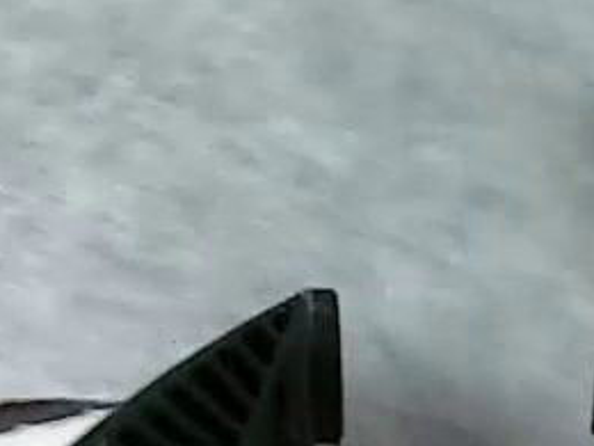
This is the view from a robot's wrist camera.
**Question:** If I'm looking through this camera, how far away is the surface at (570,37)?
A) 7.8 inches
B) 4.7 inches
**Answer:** A

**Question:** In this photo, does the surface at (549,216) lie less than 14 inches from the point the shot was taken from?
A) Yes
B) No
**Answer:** A

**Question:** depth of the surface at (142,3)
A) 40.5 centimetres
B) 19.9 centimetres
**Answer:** B

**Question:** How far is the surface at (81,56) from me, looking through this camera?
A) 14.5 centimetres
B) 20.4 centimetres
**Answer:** B

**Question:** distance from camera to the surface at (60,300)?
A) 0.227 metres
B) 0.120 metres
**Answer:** A

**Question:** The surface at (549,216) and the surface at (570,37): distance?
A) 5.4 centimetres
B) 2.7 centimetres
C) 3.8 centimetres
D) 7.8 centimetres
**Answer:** C

